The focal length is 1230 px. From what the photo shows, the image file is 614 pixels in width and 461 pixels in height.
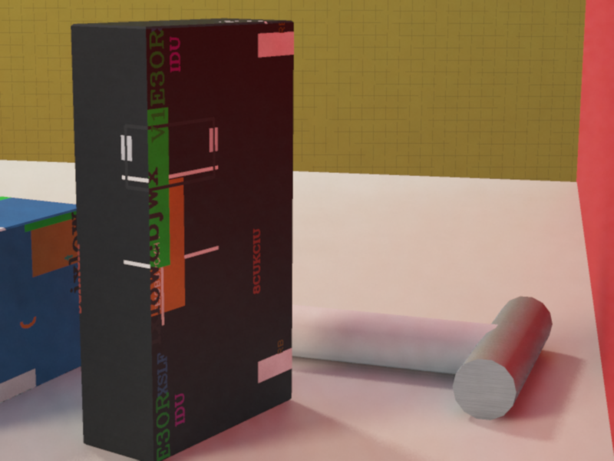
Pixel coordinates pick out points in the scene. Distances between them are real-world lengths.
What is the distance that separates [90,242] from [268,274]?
0.083m

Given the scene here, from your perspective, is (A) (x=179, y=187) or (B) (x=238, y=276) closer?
(A) (x=179, y=187)

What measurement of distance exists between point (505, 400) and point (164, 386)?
0.478 feet

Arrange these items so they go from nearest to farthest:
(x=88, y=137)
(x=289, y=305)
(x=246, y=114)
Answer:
(x=88, y=137) → (x=246, y=114) → (x=289, y=305)

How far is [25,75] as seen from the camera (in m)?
3.278

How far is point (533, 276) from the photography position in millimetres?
768

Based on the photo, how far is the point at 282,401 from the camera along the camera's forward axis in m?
0.535

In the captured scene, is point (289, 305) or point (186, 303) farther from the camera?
point (289, 305)

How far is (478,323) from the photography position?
0.571 meters

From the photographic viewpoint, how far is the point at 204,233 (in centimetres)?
47.6

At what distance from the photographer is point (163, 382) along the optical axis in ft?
1.530

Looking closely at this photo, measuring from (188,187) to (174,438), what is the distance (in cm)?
9.8

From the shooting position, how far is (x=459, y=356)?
56.2 centimetres

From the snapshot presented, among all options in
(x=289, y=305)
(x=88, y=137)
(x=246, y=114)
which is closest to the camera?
(x=88, y=137)

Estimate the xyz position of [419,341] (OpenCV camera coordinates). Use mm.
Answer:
(52, 51, 568)

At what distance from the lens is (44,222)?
1.799 ft

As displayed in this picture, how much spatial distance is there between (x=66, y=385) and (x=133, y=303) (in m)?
0.116

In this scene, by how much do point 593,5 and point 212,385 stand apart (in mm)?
542

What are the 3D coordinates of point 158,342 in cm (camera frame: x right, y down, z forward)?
(-5.6, 4.2, 46.1)

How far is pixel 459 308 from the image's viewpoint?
0.693 metres

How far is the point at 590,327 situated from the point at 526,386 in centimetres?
11.0

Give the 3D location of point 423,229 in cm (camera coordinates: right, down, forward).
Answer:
(8.6, -0.1, 91.0)
